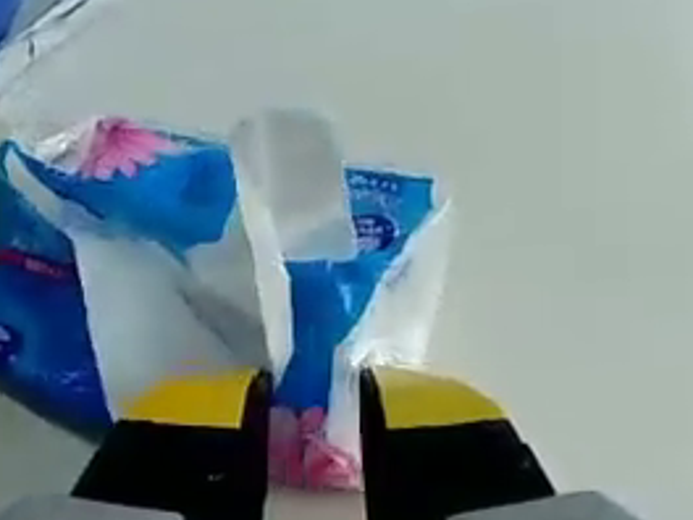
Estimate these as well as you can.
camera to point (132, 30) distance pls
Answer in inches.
9.9 in
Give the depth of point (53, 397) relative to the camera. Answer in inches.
5.5 in
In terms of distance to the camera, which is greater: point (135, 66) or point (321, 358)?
Point (135, 66)
